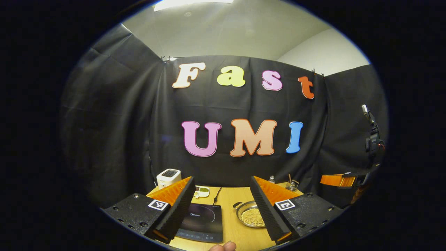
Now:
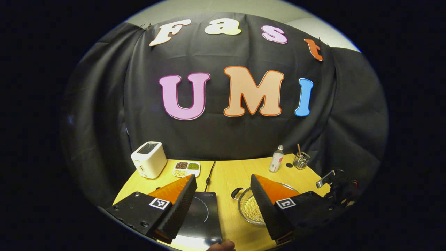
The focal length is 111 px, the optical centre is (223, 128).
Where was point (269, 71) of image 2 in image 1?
[264, 120]
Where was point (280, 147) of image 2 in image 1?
[271, 177]
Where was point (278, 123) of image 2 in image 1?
[273, 159]
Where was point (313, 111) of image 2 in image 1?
[303, 147]
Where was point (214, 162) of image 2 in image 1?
[220, 188]
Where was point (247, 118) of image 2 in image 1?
[247, 157]
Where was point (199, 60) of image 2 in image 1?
[213, 111]
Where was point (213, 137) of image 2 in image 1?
[220, 170]
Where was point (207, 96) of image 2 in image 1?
[218, 141]
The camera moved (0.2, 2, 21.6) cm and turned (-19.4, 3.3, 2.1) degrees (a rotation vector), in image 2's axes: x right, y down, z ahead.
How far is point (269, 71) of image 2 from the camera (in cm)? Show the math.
Same point in image 1: (264, 120)
Lens distortion: too large to triangulate
Depth by eye ≈ 48.6 cm
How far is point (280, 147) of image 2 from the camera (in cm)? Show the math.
Same point in image 1: (271, 177)
Lens distortion: too large to triangulate
Depth by eye ≈ 50.2 cm
